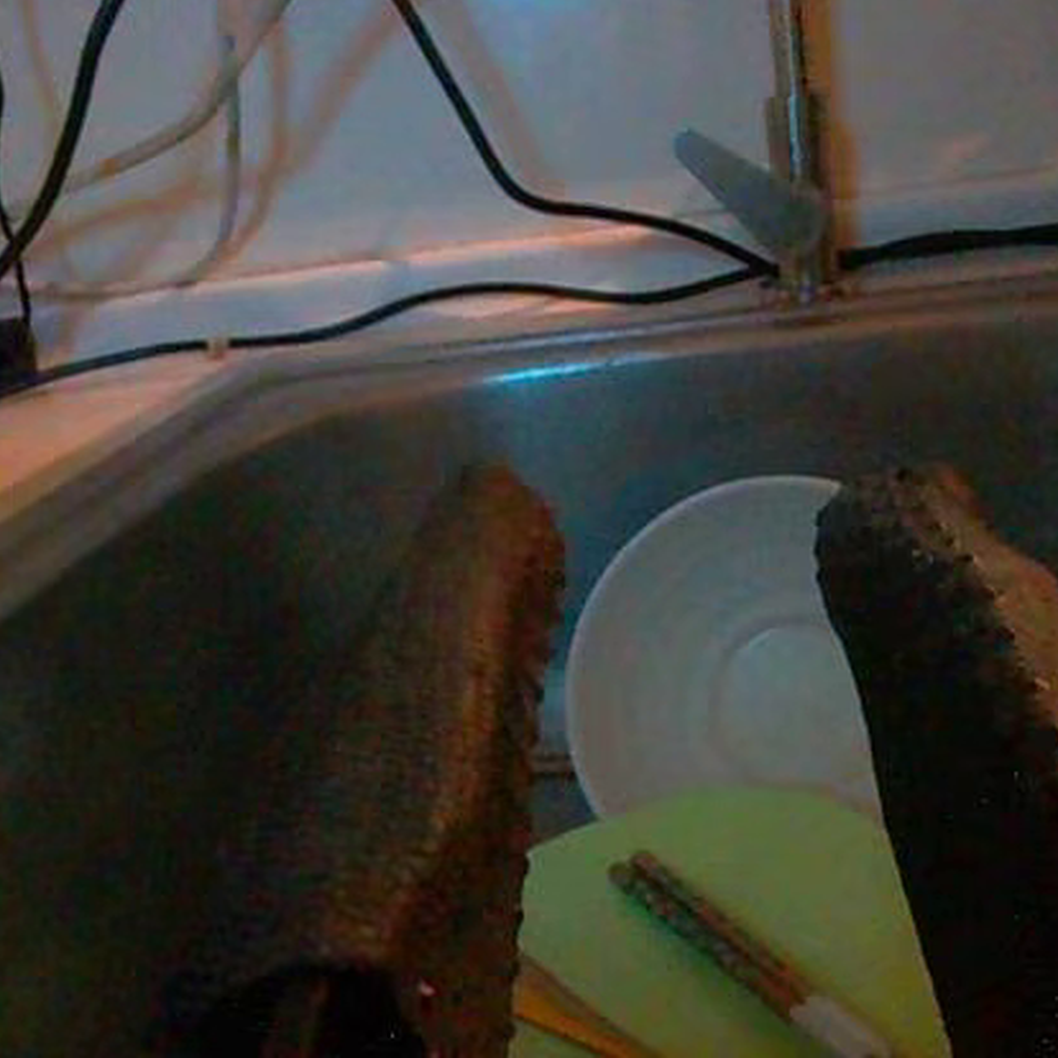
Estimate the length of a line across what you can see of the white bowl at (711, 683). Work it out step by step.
Actual span ≈ 11.6 cm
Edge pixels: (688, 499), (724, 783)
Apparent span = √((724 - 688)² + (783 - 499)²) = 286 px
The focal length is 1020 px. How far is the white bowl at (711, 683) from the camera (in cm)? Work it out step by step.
Distance from the camera = focal length · actual span / apparent span = 1020 · 11.6 / 286 = 41.4 cm
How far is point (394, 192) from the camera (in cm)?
52.6
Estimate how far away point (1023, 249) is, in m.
0.493
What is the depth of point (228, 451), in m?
0.405
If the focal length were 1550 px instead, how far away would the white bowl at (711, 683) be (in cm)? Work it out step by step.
Distance from the camera = focal length · actual span / apparent span = 1550 · 11.6 / 286 = 62.9 cm
